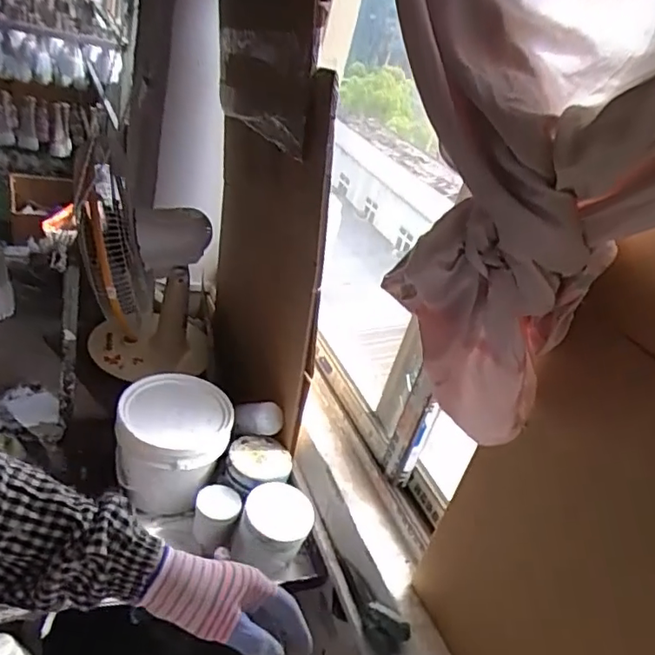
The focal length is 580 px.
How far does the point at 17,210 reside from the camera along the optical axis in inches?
89.06

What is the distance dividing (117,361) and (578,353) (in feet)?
3.144

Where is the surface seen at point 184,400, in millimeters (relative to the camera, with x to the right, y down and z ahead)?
(-249, 128, 1018)

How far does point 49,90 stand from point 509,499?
232.1 cm

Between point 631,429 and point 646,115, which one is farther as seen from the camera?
point 631,429

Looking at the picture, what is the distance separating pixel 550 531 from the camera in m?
0.704

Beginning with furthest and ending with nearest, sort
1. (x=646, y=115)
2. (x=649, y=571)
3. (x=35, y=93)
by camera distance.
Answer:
(x=35, y=93), (x=649, y=571), (x=646, y=115)

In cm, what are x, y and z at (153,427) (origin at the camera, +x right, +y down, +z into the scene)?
(-28.8, 16.6, 96.4)

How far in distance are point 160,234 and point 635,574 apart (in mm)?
942

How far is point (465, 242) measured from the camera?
53.2 cm

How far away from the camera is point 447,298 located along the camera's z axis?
543mm

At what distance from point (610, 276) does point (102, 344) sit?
101.8 cm

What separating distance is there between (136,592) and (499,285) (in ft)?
1.323

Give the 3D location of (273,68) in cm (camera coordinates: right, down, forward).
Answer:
(-8.8, -42.1, 94.7)

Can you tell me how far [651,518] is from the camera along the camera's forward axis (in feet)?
1.994

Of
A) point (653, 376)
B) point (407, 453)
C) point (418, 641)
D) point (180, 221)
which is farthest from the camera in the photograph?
point (180, 221)

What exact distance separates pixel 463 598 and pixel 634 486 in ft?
0.986

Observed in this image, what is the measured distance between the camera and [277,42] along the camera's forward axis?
888 mm

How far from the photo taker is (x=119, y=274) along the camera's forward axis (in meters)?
1.170

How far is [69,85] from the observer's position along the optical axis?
2.249 meters

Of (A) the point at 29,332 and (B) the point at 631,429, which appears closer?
(B) the point at 631,429

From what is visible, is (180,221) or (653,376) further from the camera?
(180,221)

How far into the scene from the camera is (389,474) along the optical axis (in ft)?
3.222
